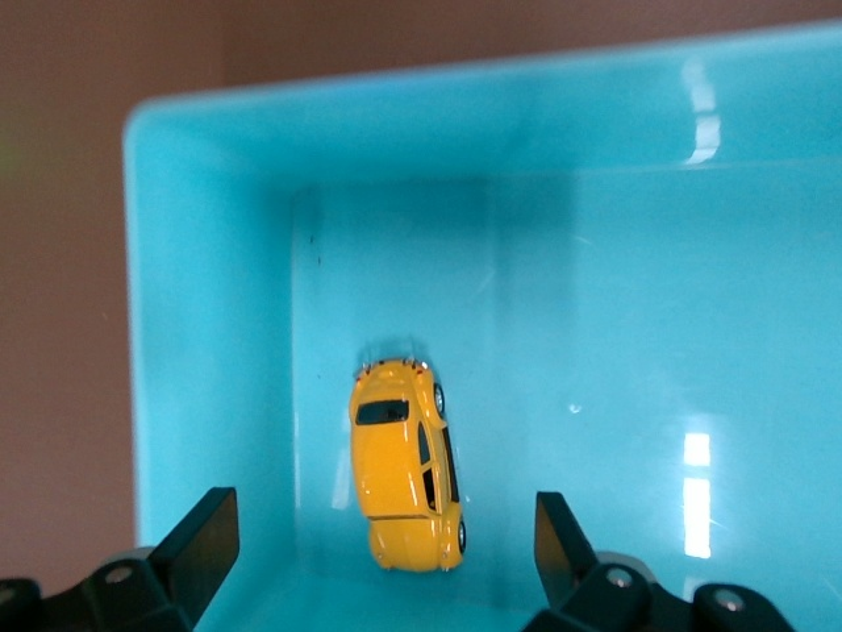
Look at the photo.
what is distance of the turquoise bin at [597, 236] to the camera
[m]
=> 0.232 m
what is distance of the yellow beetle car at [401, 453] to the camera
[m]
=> 0.232 m
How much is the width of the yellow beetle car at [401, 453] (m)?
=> 0.048 m
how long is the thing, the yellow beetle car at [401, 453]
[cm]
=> 10.3 cm
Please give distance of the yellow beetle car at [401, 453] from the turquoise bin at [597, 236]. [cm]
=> 13.3 cm
